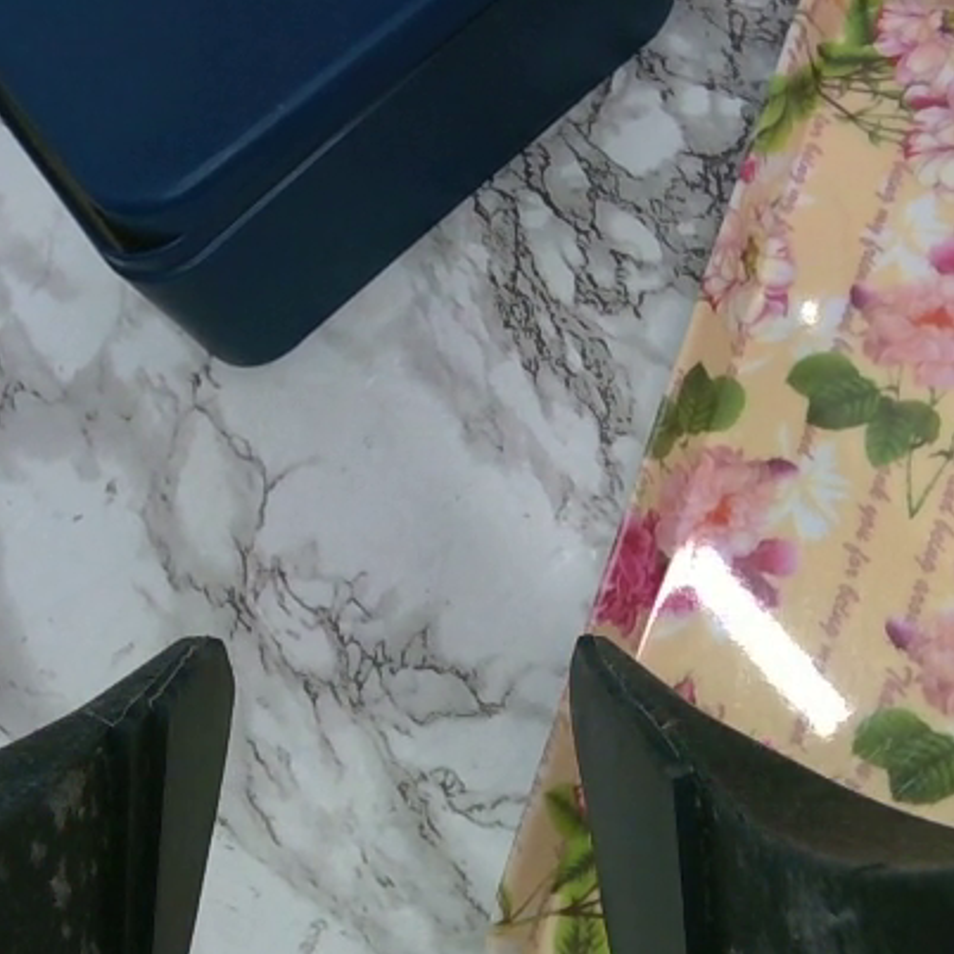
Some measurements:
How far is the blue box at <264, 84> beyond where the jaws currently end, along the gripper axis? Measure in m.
about 0.150m
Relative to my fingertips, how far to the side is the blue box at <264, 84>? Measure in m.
left: 0.035m
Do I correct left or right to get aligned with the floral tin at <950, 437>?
right
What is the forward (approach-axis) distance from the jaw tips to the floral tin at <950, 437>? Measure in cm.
about 7.6cm
